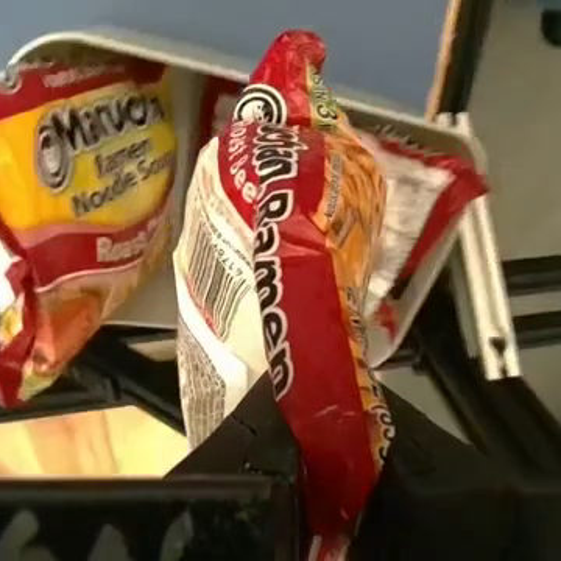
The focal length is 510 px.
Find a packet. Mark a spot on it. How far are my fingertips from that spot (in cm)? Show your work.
Where the fingertips would meet: pixel (313, 373), depth ≈ 11.0 cm
Packet: pixel (55, 131), depth ≈ 16.0 cm
Forward = object depth - fingertip depth = 16.0 - 11.0 = 5.0 cm
Right of the fingertips ≈ -7.7 cm
Down from the fingertips ≈ -6.8 cm
Total distance = √(forward² + right² + down²) = √(5.0² + (-7.7)² + (-6.8)²) = 11.4 cm
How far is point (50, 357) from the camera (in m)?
0.178
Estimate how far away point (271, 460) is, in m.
0.062
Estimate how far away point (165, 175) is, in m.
0.221
